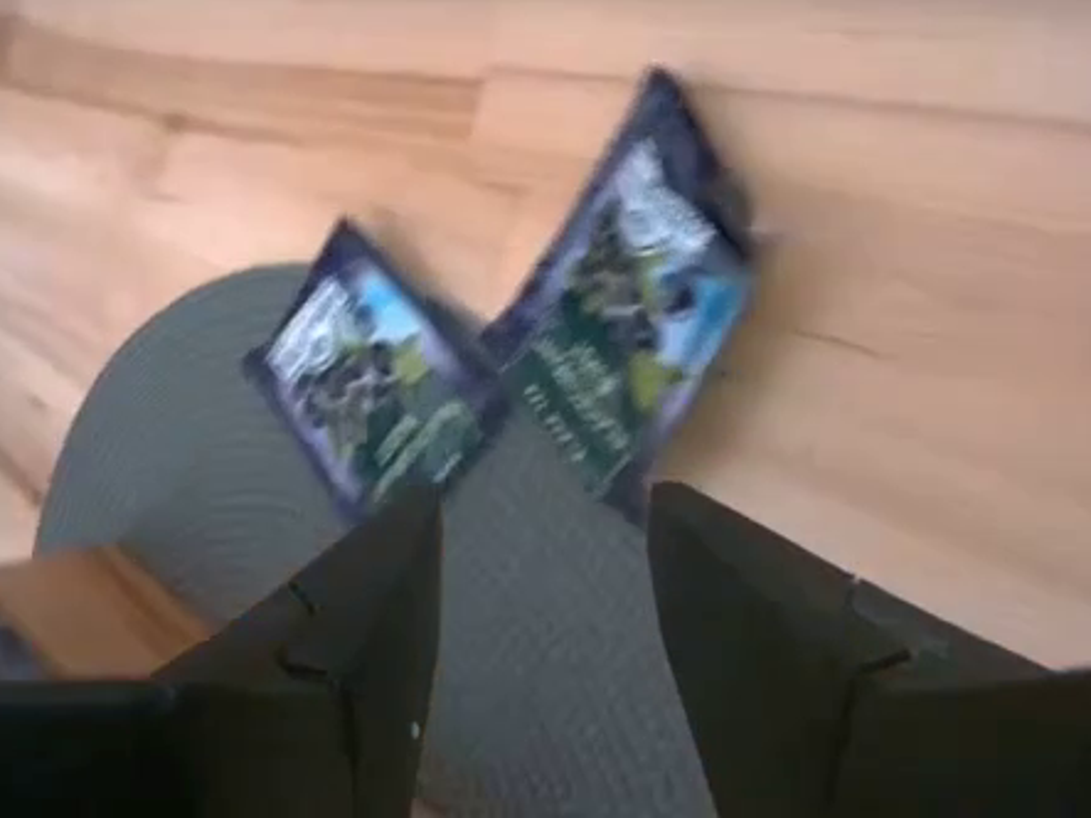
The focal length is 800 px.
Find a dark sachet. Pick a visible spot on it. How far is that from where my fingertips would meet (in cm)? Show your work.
Where the fingertips would meet: at (554, 515), depth: about 10.9 cm
Dark sachet: at (609, 336), depth: about 16.5 cm
Ahead = object depth - fingertip depth = 16.5 - 10.9 = 5.6 cm
Right of the fingertips: about 1.7 cm
Down from the fingertips: about -2.7 cm
Total distance = sqrt(ahead^2 + right^2 + down^2) = sqrt(5.6^2 + 1.7^2 + (-2.7)^2) = 6.4 cm
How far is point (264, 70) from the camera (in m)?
0.258
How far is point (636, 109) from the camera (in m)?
0.164
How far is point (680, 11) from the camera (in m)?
0.168
